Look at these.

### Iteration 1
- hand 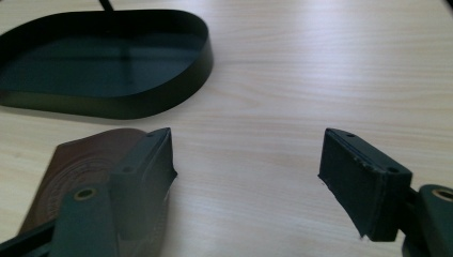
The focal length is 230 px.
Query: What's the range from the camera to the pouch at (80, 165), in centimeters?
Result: 15.8

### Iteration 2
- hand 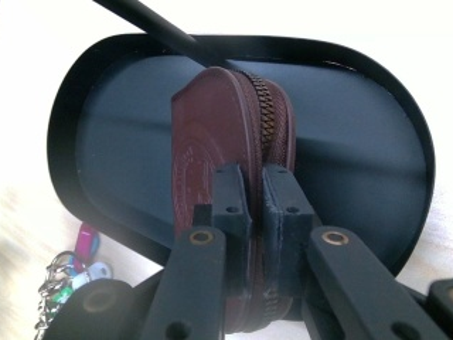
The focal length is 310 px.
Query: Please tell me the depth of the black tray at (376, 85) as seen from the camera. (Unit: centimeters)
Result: 17.1
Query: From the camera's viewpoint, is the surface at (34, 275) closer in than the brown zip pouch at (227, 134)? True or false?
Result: False
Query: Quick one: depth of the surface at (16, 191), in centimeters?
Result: 34.9
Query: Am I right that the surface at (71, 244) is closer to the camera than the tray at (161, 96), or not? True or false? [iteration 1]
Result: True
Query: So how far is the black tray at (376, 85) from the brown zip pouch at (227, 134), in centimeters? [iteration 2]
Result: 10.5
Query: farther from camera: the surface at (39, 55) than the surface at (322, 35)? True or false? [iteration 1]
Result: True
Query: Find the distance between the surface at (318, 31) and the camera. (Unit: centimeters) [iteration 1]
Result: 26.7
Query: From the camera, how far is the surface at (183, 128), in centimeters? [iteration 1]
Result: 20.3
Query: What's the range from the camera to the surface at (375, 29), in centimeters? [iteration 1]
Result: 25.5
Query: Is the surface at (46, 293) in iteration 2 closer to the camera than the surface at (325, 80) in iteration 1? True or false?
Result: False
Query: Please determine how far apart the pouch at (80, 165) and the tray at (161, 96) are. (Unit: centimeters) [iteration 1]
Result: 8.2
